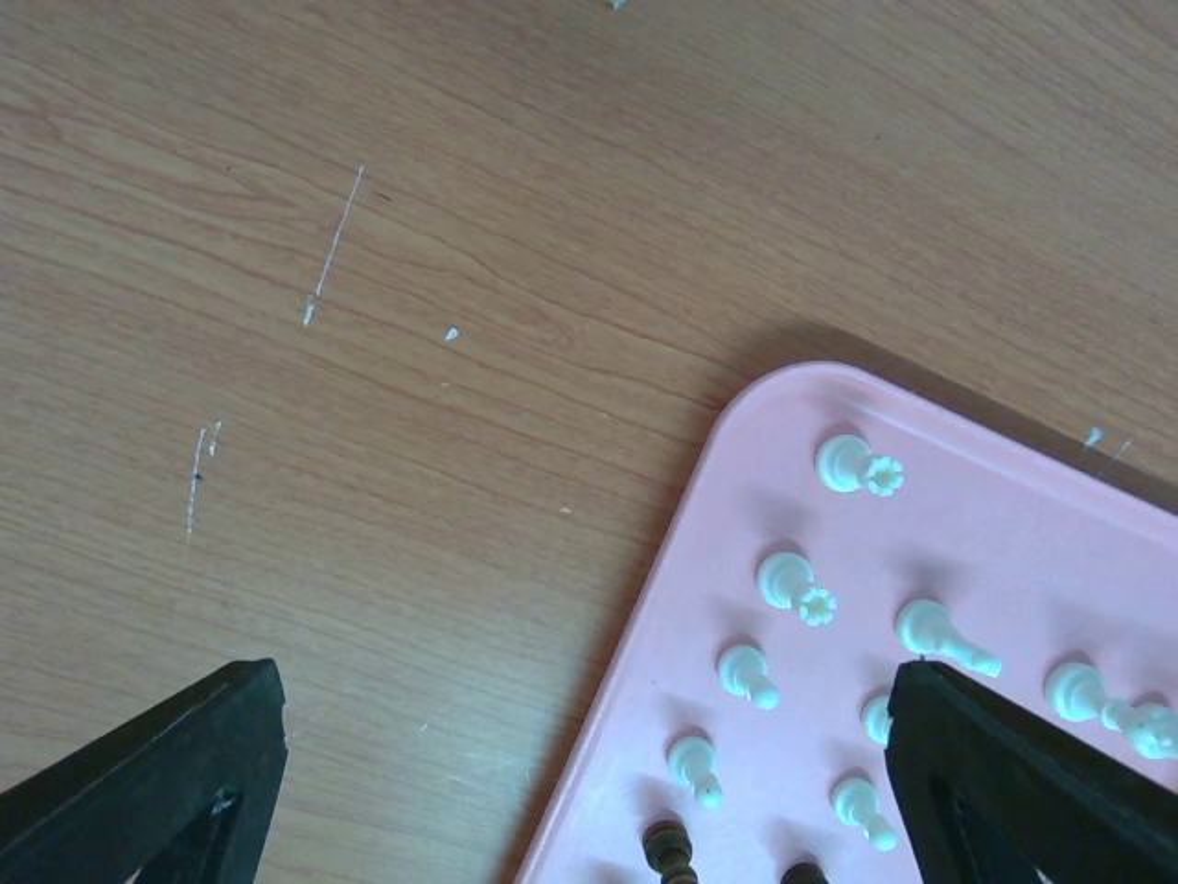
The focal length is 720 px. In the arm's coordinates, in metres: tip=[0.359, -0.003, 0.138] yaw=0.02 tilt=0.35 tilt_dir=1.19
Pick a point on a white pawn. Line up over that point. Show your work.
White pawn: at (742, 667)
Spot straight below the gripper: (530, 512)
Error right in the image ≈ 0.065 m
Error up in the image ≈ -0.049 m
Image right, in the arm's axes = (cos(yaw), sin(yaw)) = (cos(0.02), sin(0.02)) = (1.000, 0.020)
Image up, in the arm's axes = (-sin(yaw), cos(yaw)) = (-0.020, 1.000)
Move = error right × image right + error up × image up = 0.065 × (1.000, 0.020) + (-0.049) × (-0.020, 1.000) = (0.066, -0.048) m
Target = tip + move = (0.359, -0.003) + (0.066, -0.048) = (0.425, -0.051) m
Distance to move = √(0.066² + (-0.048)²) = 0.082 m
Lined up before the move (within 0.02 m)? 0.082 ≥ 0.02, so no
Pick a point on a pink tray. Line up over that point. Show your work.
Pink tray: at (1053, 566)
Spot straight below the gripper: (530, 512)
Error right in the image ≈ 0.176 m
Error up in the image ≈ -0.023 m
Image right, in the arm's axes = (cos(yaw), sin(yaw)) = (cos(0.02), sin(0.02)) = (1.000, 0.020)
Image up, in the arm's axes = (-sin(yaw), cos(yaw)) = (-0.020, 1.000)
Move = error right × image right + error up × image up = 0.176 × (1.000, 0.020) + (-0.023) × (-0.020, 1.000) = (0.176, -0.019) m
Target = tip + move = (0.359, -0.003) + (0.176, -0.019) = (0.535, -0.022) m
Distance to move = √(0.176² + (-0.019)²) = 0.177 m
Lined up before the move (within 0.02 m)? 0.177 ≥ 0.02, so no
